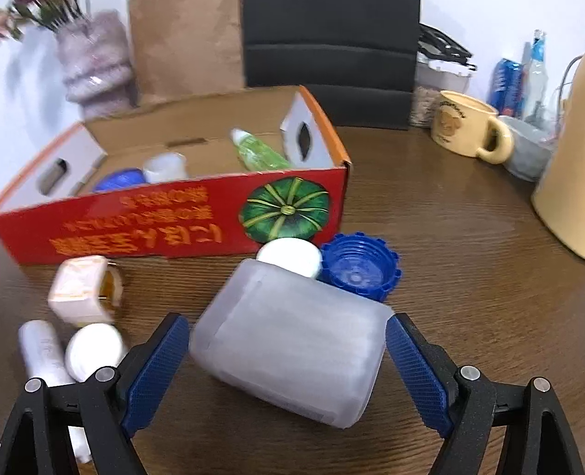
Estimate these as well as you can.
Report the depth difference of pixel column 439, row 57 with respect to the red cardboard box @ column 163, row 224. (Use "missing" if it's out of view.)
14.3 cm
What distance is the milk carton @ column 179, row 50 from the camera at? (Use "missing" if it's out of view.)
missing
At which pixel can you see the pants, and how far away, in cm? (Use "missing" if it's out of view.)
missing
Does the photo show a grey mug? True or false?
False
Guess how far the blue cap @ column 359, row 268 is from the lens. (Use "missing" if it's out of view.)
17.5 cm
